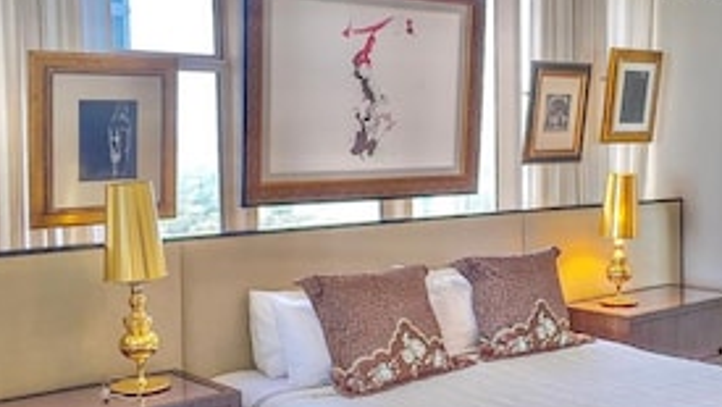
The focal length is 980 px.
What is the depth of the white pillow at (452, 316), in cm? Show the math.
Edge pixels: (445, 266), (462, 354)
Actual size ≈ 38.7 cm
Size in the image = sqrt((462 - 445)^2 + (354 - 266)^2) = 90 px
Depth = focal length * actual size / size in the image = 980 * 38.7 / 90 = 421.4 cm
